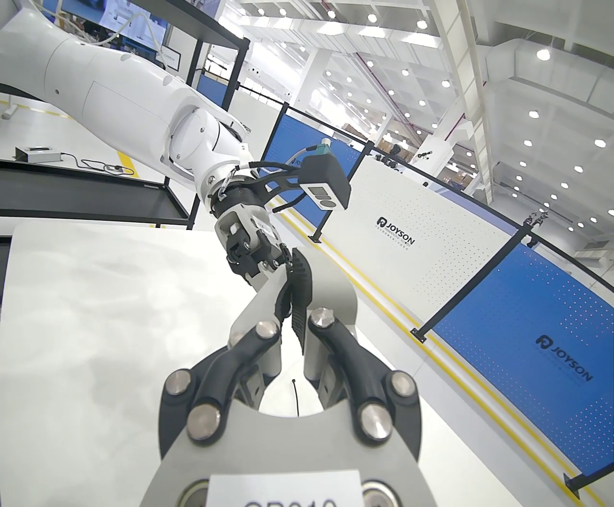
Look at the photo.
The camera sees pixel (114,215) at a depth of 0.754 m.
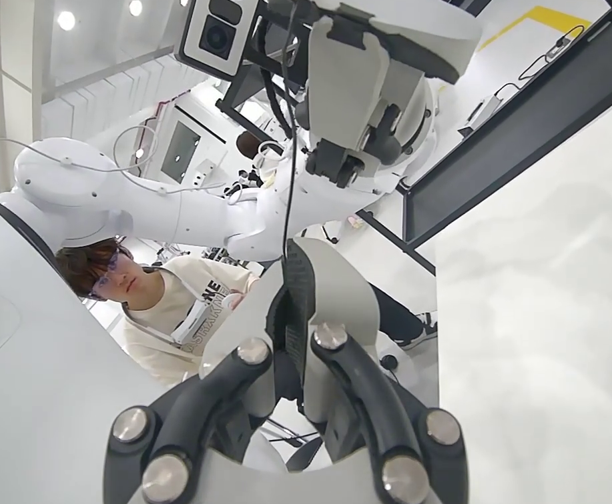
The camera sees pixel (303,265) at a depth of 0.101 m.
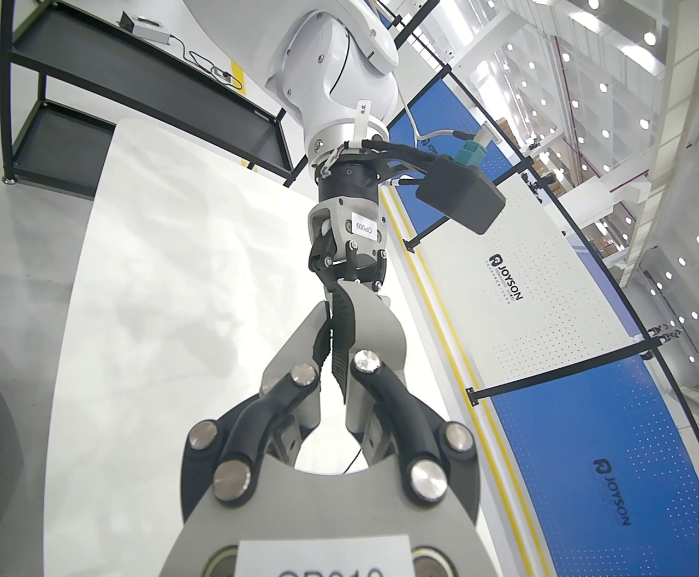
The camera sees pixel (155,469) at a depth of 0.208 m.
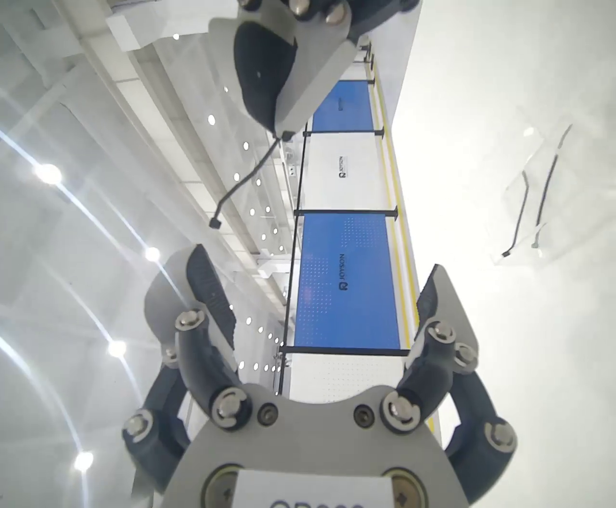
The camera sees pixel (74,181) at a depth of 3.068 m.
